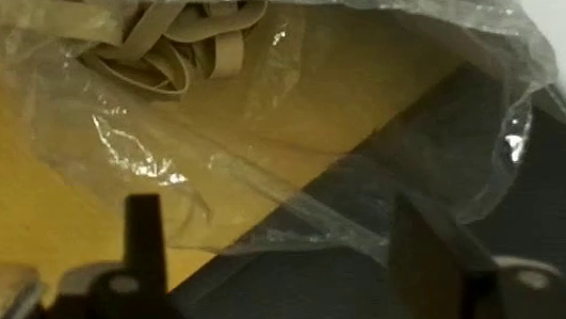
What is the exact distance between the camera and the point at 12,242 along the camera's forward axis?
0.489 m

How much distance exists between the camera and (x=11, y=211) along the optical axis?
1.560 ft

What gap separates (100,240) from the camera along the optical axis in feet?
1.680

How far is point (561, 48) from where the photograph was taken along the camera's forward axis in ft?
1.106
